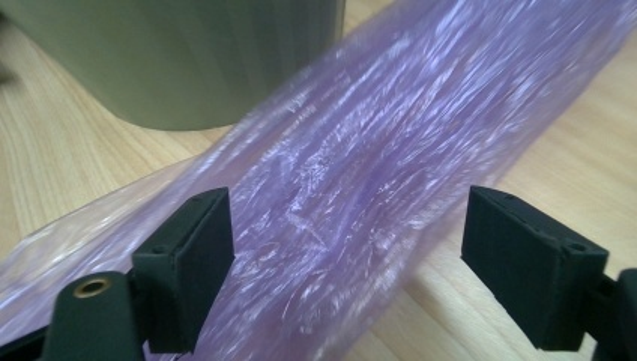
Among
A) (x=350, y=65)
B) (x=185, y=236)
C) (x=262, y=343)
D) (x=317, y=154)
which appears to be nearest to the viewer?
(x=185, y=236)

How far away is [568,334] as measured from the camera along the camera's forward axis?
65mm

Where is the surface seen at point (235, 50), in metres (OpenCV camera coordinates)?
(-0.034, -0.054, 0.135)

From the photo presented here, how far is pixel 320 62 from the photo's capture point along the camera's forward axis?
172mm

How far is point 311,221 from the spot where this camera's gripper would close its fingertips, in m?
0.016

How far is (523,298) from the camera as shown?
71 millimetres

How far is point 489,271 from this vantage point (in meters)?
0.083

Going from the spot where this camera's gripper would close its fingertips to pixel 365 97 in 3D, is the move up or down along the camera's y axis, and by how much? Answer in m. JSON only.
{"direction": "up", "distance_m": 0.049}

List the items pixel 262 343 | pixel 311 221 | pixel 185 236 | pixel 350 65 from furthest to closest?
1. pixel 350 65
2. pixel 311 221
3. pixel 262 343
4. pixel 185 236

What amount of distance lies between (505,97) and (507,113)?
0.43 inches

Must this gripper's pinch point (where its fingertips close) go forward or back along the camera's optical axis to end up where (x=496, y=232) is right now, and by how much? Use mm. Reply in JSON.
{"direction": "back", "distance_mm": 33}

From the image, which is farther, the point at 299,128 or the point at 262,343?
the point at 299,128

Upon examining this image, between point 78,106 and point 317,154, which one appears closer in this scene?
point 317,154

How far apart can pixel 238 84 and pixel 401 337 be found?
0.124 m

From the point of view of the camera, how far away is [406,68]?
0.176 m

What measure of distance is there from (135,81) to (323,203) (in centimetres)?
9.5

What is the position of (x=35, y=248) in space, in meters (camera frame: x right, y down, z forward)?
(-0.120, 0.029, 0.138)

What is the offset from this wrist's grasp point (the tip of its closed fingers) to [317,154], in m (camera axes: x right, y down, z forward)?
(-0.009, -0.019, 0.037)

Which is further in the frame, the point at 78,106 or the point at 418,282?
the point at 78,106

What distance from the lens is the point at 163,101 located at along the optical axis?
149 millimetres

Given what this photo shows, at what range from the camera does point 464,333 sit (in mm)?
111

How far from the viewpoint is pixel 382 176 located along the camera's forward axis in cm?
14.4

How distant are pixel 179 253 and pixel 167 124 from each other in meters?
0.121

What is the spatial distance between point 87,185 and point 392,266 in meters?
0.144

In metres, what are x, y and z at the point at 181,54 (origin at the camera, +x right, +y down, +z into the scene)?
(-0.054, -0.050, 0.128)

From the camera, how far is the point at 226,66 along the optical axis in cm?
14.0

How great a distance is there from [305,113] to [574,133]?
0.128 metres
